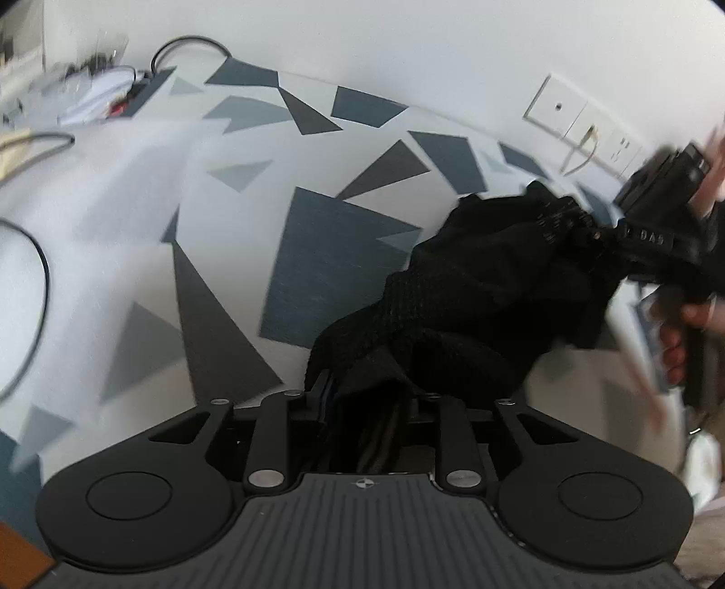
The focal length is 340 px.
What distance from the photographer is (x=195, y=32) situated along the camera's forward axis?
1.139 feet

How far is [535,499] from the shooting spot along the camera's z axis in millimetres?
48

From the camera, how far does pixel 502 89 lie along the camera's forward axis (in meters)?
0.42

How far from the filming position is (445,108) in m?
0.47

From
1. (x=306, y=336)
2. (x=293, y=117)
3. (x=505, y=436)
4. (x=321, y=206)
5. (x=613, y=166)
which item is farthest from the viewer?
(x=613, y=166)

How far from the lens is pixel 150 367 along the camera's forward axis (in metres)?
0.18

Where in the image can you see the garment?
(476, 295)

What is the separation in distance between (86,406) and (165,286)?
0.335ft

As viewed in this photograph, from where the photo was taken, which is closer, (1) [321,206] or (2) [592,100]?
(1) [321,206]

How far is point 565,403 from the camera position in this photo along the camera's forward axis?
10.02 inches

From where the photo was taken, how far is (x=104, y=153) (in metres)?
0.26

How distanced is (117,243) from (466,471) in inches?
10.86

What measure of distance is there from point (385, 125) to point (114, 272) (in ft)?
1.19

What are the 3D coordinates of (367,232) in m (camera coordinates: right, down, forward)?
(0.003, -0.058, 0.289)

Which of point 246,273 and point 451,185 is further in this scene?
point 451,185

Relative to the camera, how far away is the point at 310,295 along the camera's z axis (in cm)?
24.1

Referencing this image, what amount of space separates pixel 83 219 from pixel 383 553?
1.049ft

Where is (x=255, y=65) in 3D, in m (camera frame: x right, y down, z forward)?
(-0.169, -0.363, 0.411)
